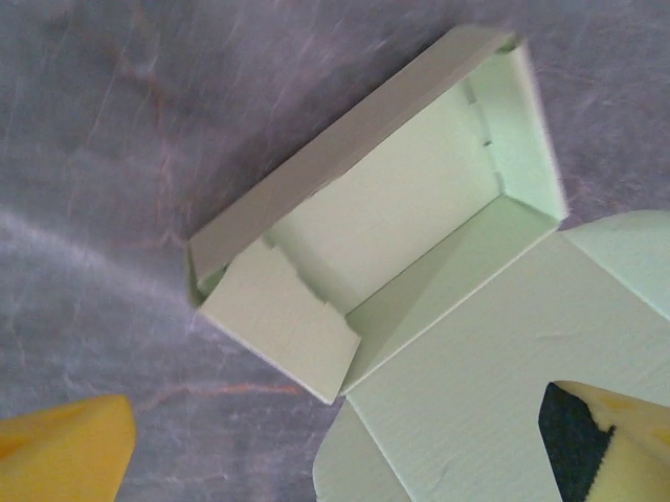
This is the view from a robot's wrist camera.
[request] What's the distance from my viewpoint to pixel (88,322) (meters)? Reply in plain English.
[reply] Somewhere near 0.184 m.
[request] If I'm looking through this camera, how far away is pixel (576,181) (meters)? Reply in plain English.
[reply] That's 0.256 m.
[request] From the camera, how far is pixel (197,115) (meters)? Reply in plain English.
[reply] Its depth is about 0.157 m.
[request] Please report the distance between the lens and pixel (168,253). (Unit: meters) Reply in plain English.
[reply] About 0.182 m.
[request] Give me the range from the camera to pixel (528,114). (Unit: meters) Reply in plain English.
[reply] Estimated at 0.169 m.
[request] Depth to pixel (583,323), please. (Unit: meters) Reply in plain English.
[reply] 0.185 m, roughly.
[request] What distance is pixel (479,370) from the camera at (meters)? Reply in plain English.
[reply] Pixel (479,370) sits about 0.194 m away.
